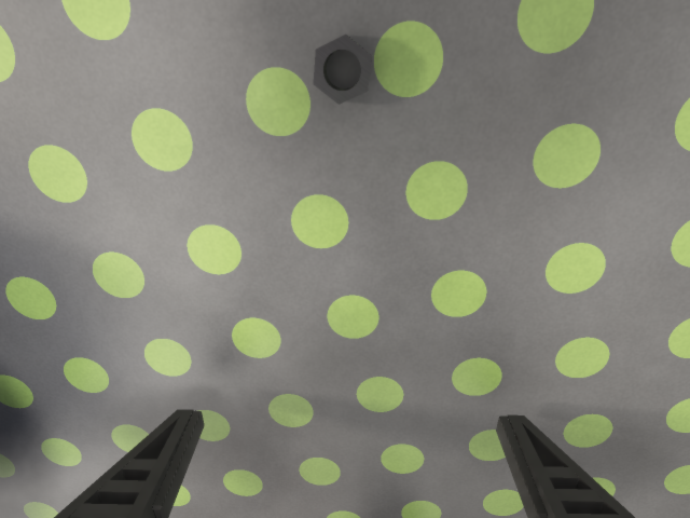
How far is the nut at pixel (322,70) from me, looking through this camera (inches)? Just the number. 2.9
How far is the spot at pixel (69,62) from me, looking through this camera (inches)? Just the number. 3.1
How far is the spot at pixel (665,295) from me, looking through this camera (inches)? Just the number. 3.7
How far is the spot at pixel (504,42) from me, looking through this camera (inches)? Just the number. 2.9
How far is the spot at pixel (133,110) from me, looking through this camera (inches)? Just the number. 3.2
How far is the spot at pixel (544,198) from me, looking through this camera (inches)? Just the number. 3.3
